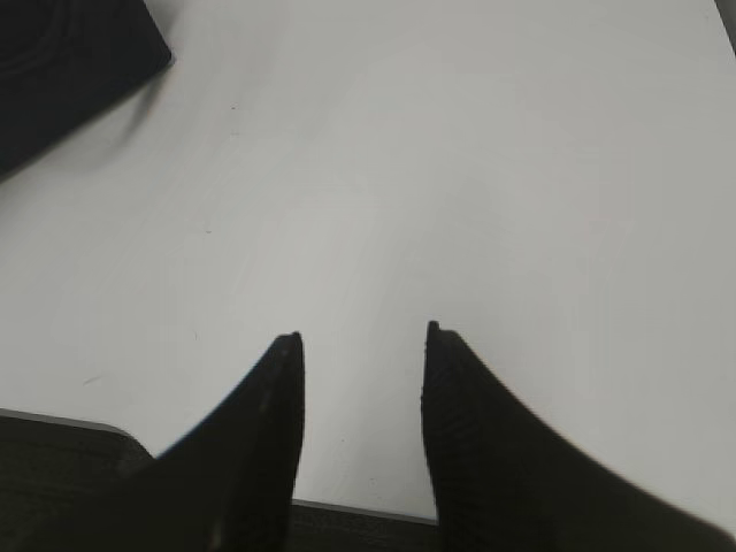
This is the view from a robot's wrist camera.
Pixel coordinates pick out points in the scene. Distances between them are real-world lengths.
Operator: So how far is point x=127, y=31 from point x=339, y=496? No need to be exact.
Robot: 363 millimeters.
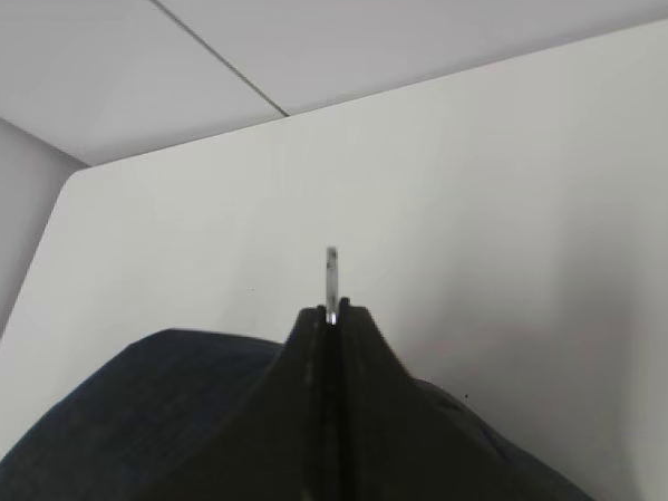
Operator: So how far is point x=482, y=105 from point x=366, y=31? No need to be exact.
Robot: 93 millimeters.
